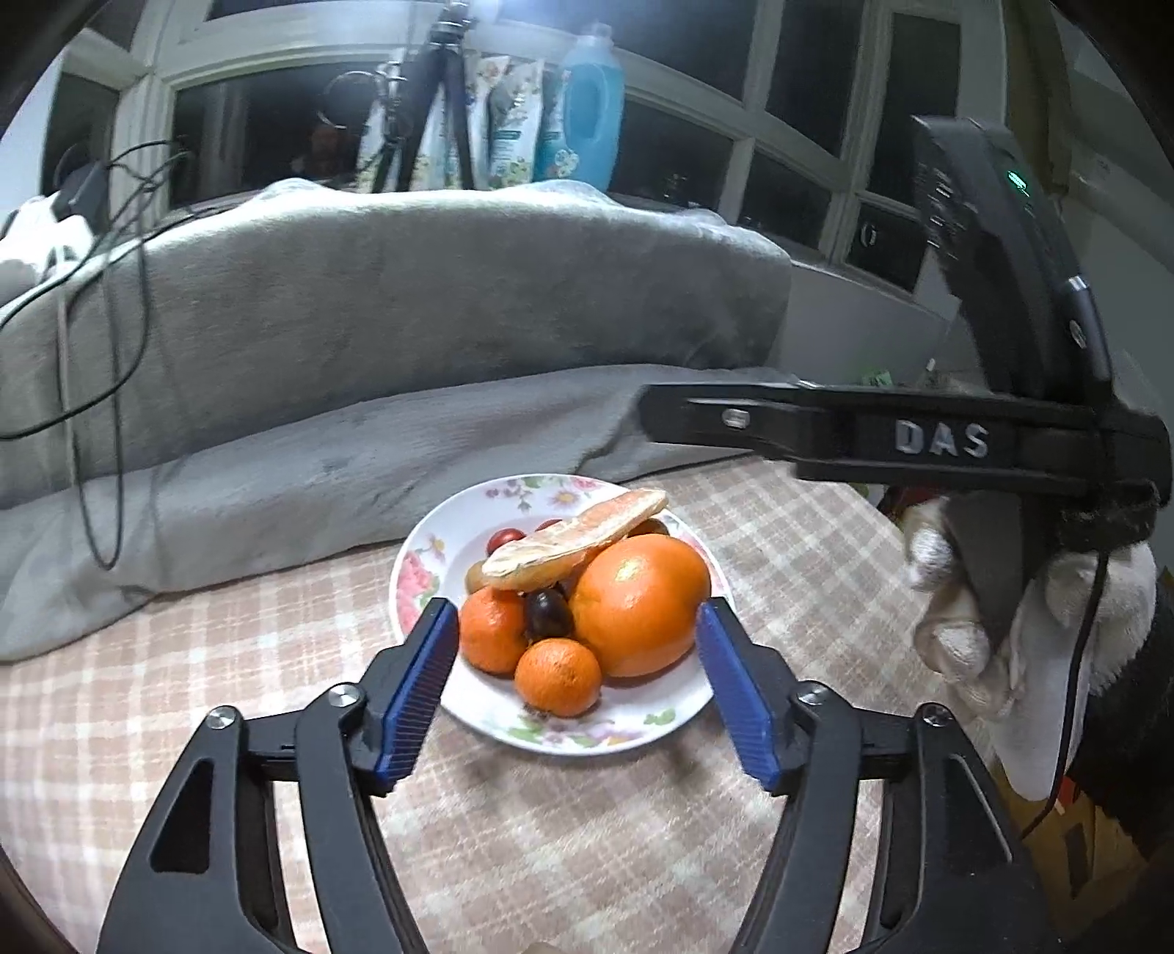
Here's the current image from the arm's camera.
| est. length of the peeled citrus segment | 11.4 cm. |
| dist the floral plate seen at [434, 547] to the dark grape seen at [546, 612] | 8.3 cm. |
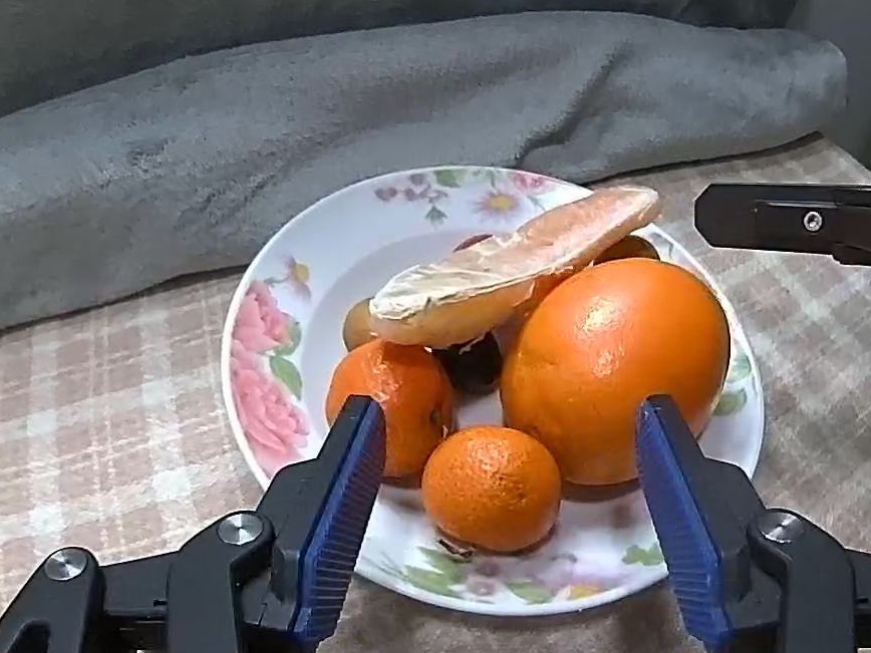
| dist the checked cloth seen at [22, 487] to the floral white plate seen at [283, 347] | 11.0 cm. |
